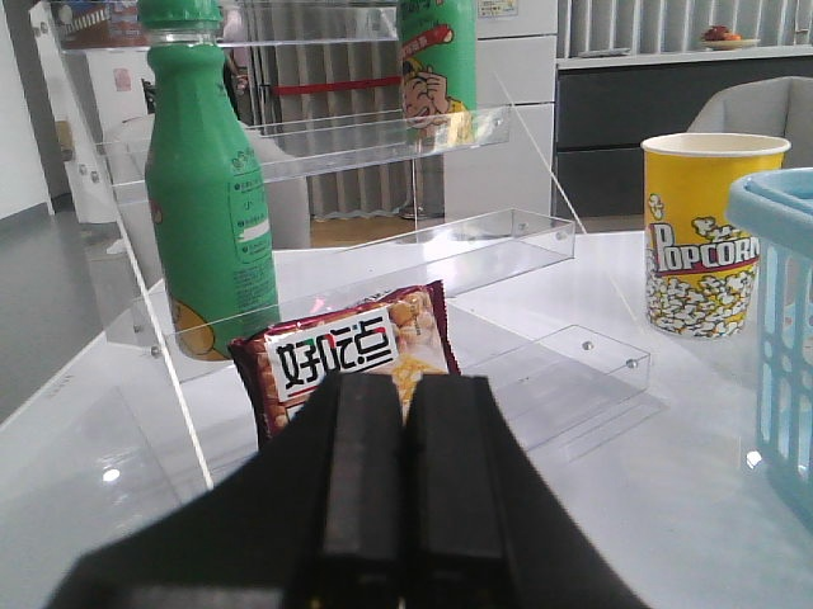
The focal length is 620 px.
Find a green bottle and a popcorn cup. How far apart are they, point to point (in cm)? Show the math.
Green bottle: pixel (210, 204), depth ≈ 34.7 cm
Popcorn cup: pixel (704, 227), depth ≈ 54.3 cm
Offset across the image ≈ 36.7 cm
Depth offset = 54.3 − 34.7 = 19.6 cm
Total distance = √(offset across the image² + depth offset²) = √(36.7² + 19.6²) = 41.6 cm
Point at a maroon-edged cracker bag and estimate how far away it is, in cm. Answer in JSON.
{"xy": [349, 349], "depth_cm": 36.7}
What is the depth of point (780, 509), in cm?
37.4
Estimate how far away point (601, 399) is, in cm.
50.3
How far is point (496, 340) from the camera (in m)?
0.614
